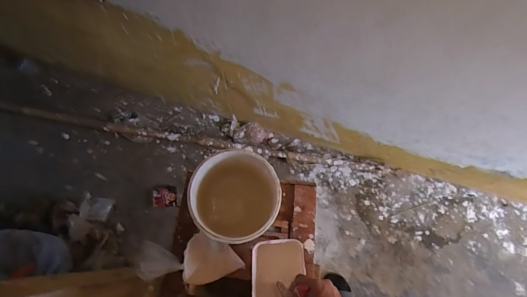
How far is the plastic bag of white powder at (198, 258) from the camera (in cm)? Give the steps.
Edge pixels: (136, 272), (238, 255)
Real size ≈ 24.5 cm
Size in pixels = √((238 - 136)² + (272 - 255)²) = 103 px
Focal length ≈ 320 px
Depth = focal length × real size / size in pixels = 320 × 24.5 / 103 = 76.1 cm
